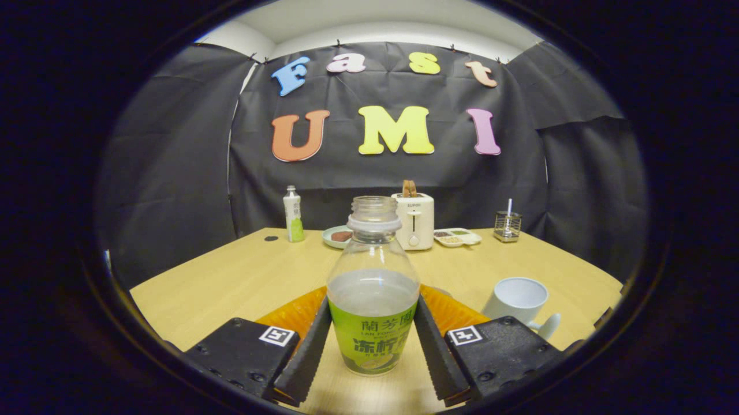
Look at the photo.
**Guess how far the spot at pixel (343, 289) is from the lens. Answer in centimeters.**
10.2 centimeters.

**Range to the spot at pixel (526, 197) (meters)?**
0.768 meters.

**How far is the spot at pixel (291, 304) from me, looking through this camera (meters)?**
0.102 meters.

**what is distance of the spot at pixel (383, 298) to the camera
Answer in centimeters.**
9.6 centimeters.

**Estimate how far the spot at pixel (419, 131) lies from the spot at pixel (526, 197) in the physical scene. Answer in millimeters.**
714 millimeters.

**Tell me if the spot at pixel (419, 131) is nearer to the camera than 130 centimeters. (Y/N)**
Y.

